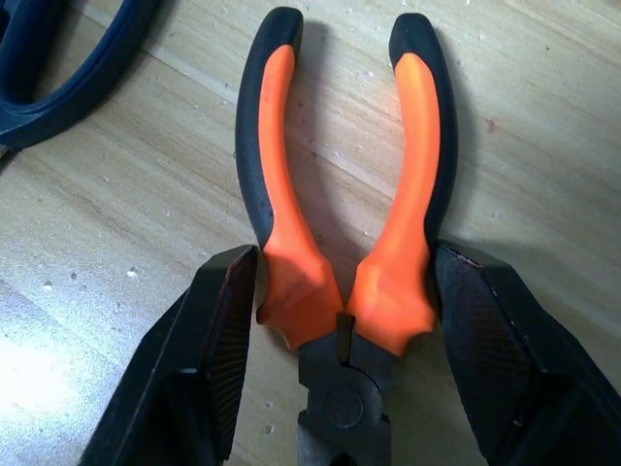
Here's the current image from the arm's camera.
(1) How much distance separates the camera from the point at <277, 98>, in mm? Number only.
Solution: 100
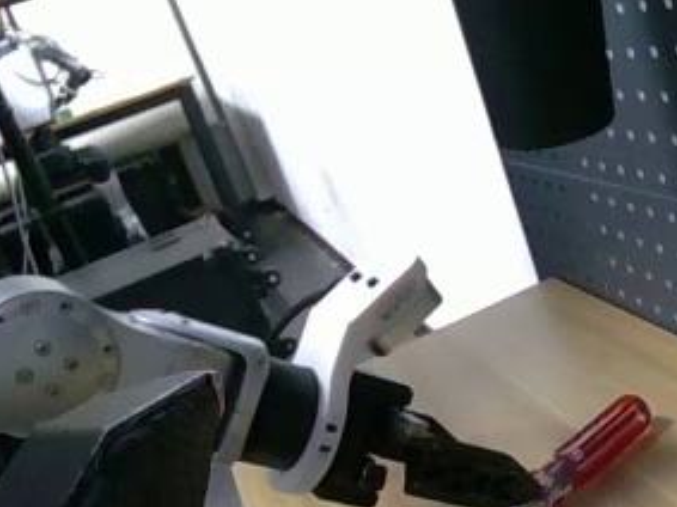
(2) How much distance separates the camera from the point at <553, 300>, in mm? Number only.
Solution: 730
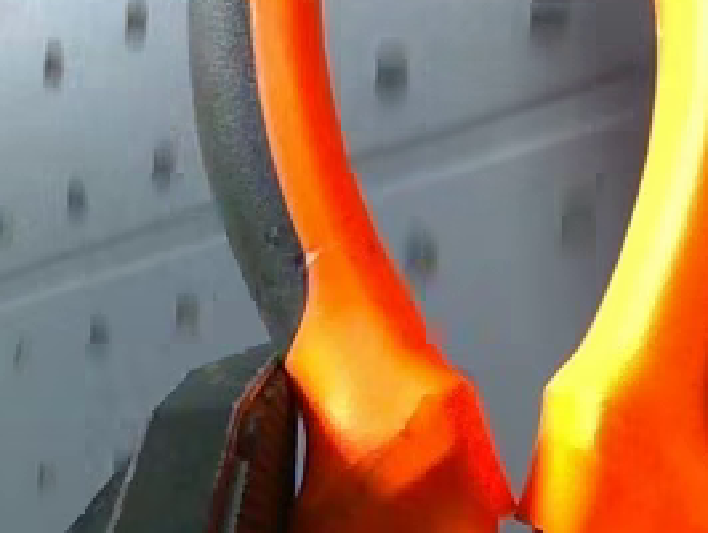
(3) How much distance separates the camera from the point at <528, 19>, in mm? Number only.
Solution: 130
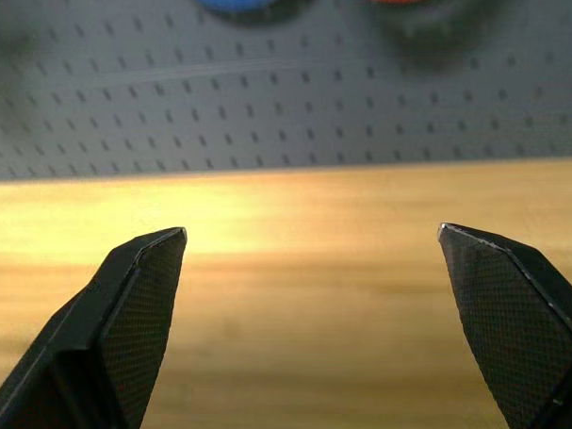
(4) How much distance separates the camera from the point at <196, 21>, in mm? Number only.
Solution: 272
